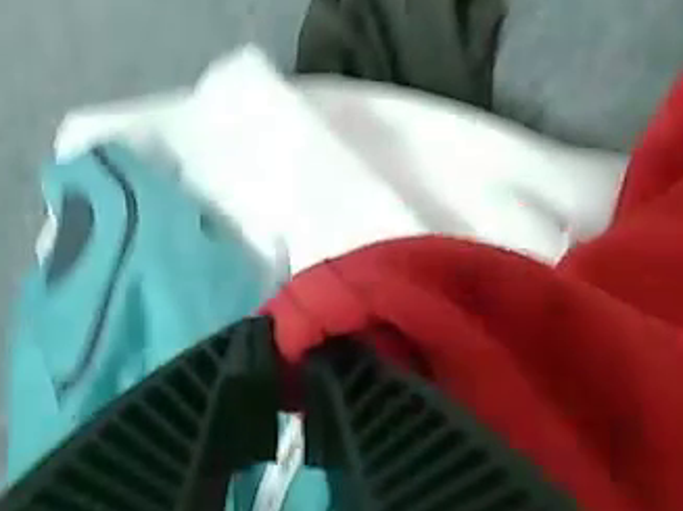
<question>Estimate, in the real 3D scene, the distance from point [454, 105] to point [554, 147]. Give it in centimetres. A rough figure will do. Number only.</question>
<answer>4</answer>
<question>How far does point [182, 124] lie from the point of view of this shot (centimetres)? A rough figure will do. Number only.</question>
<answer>35</answer>
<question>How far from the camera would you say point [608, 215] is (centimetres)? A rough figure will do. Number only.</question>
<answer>30</answer>
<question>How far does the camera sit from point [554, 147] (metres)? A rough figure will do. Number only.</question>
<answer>0.34</answer>
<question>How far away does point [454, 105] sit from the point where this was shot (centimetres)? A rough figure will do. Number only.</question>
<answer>34</answer>
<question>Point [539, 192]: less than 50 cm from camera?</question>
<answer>Yes.</answer>
